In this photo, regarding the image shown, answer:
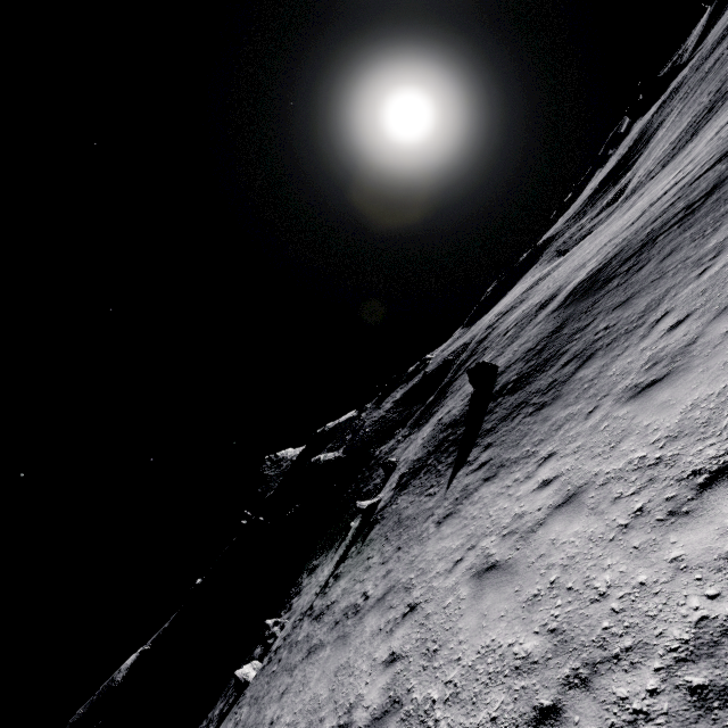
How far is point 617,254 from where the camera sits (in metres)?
15.5

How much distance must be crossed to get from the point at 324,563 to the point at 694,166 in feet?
96.7

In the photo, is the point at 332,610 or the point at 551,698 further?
the point at 332,610

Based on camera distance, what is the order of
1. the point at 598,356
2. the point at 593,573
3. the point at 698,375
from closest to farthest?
the point at 593,573 → the point at 698,375 → the point at 598,356

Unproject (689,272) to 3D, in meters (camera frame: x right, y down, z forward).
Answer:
(7.71, -2.17, 8.61)

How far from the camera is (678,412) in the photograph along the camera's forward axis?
5004mm

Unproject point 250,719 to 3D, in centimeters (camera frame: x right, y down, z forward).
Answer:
(-338, 1063, 1088)

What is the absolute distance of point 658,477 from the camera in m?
4.33

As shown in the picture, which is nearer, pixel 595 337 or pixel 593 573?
pixel 593 573

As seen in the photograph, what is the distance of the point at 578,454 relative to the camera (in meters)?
6.57

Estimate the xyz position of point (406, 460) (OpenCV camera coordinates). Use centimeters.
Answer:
(266, 600, 2272)

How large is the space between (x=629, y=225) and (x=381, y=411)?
35968 mm

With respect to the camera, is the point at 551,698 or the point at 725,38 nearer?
the point at 551,698

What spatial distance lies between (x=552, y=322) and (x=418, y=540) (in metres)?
11.2

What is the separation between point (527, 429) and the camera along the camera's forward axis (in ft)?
32.8

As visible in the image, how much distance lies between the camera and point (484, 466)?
416 inches

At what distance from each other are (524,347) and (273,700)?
15739mm

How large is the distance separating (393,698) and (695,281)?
32.6 feet

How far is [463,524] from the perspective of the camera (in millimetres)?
8500

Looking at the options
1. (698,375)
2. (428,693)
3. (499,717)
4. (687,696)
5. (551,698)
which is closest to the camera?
(687,696)

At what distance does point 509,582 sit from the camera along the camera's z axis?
513cm

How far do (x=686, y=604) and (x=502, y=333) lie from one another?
23318mm

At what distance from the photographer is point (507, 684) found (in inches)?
147
